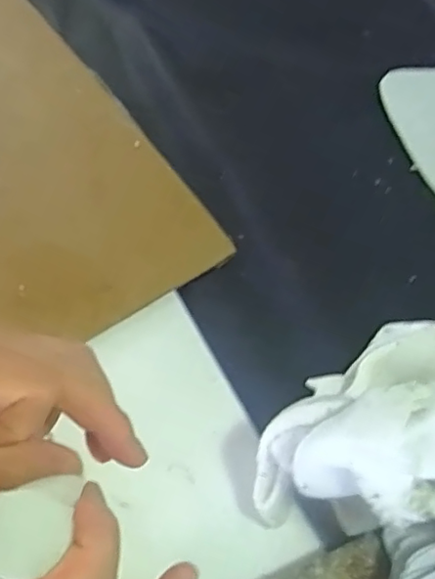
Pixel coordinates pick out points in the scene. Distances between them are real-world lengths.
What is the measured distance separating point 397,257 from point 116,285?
24.0 centimetres

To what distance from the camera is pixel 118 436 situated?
23.6 cm

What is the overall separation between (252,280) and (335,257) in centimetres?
7.5

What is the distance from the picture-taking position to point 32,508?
0.194 metres

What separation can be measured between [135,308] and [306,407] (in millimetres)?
176

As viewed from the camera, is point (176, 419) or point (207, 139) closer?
point (176, 419)

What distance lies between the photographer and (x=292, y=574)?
0.373 meters

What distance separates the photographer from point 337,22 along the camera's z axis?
70.4 cm

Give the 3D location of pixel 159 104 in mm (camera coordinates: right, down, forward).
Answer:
(-57, -177, 601)

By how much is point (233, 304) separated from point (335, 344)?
0.087 meters

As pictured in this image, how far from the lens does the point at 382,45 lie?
0.674 metres

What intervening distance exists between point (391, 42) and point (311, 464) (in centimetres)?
50.6

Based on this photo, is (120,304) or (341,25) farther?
(341,25)

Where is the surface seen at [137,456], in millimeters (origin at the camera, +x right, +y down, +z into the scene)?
(-32, 68, 238)

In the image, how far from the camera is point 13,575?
0.604ft

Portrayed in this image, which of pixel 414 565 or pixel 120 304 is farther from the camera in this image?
pixel 120 304

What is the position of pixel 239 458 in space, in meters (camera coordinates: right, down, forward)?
(0.015, 0.123, 0.433)

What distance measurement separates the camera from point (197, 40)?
655 mm

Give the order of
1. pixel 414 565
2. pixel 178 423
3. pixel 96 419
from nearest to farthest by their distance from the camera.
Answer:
1. pixel 96 419
2. pixel 414 565
3. pixel 178 423

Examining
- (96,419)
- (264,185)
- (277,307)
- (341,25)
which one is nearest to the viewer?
(96,419)

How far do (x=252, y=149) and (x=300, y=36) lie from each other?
0.590 feet

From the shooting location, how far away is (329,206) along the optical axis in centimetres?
55.7

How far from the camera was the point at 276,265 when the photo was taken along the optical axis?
0.520 meters
